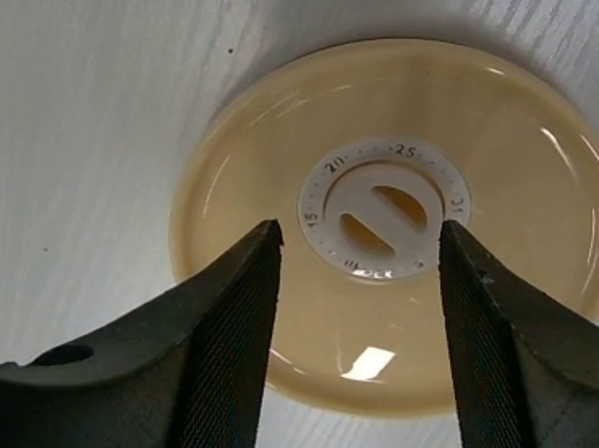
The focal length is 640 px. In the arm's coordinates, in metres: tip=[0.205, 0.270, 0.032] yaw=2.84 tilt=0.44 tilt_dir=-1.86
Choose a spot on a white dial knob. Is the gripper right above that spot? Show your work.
White dial knob: at (381, 211)
Spot straight below the gripper: (357, 212)
Offset right in the image: about 0.006 m
Offset up in the image: about 0.000 m
Image right, in the arm's axes = (cos(yaw), sin(yaw)) = (cos(2.84), sin(2.84)) = (-0.955, 0.297)
Image up, in the arm's axes = (-sin(yaw), cos(yaw)) = (-0.297, -0.955)
Move = offset right * image right + offset up * image up = 0.006 * (-0.955, 0.297) + 0.000 * (-0.297, -0.955) = (-0.006, 0.002) m
Target = tip + move = (0.205, 0.270) + (-0.006, 0.002) = (0.199, 0.272) m
Length of the move = sqrt((-0.006)^2 + 0.002^2) = 0.006 m
Lined up (within 0.02 m)? 0.006 < 0.02, so yes
